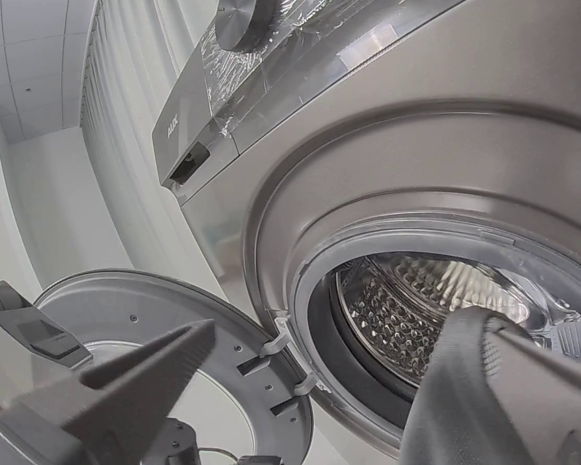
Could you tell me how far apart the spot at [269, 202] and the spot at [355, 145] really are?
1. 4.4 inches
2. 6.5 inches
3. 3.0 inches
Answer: 1. 4.4 inches
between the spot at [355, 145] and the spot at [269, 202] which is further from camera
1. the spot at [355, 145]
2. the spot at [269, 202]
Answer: 2. the spot at [269, 202]
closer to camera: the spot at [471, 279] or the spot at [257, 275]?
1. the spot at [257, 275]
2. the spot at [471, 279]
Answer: 1. the spot at [257, 275]
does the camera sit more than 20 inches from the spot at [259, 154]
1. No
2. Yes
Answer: 1. No
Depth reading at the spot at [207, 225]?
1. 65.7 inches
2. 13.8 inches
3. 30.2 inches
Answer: 2. 13.8 inches
